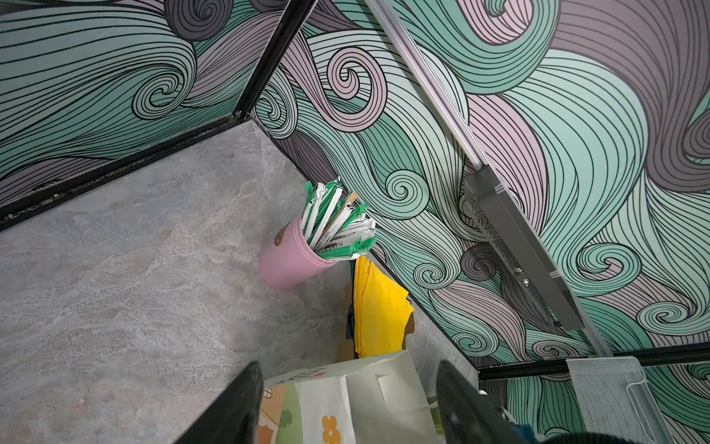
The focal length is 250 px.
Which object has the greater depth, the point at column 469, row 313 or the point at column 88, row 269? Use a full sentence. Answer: Given the point at column 469, row 313 and the point at column 88, row 269, the farther one from the lens is the point at column 469, row 313.
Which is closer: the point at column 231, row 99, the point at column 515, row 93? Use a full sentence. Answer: The nearer to the camera, of the point at column 231, row 99 and the point at column 515, row 93, is the point at column 515, row 93.
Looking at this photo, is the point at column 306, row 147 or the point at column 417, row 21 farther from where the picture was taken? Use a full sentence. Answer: Depth comparison of the point at column 306, row 147 and the point at column 417, row 21: the farther is the point at column 306, row 147.
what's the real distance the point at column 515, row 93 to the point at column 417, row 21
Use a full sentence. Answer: The vector from the point at column 515, row 93 to the point at column 417, row 21 has a length of 23.2 cm.
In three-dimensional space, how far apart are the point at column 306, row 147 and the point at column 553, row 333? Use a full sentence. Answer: The 3D distance between the point at column 306, row 147 and the point at column 553, row 333 comes to 93.4 cm.
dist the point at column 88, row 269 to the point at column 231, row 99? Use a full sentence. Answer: A straight line from the point at column 88, row 269 to the point at column 231, row 99 would be 46.3 cm long.
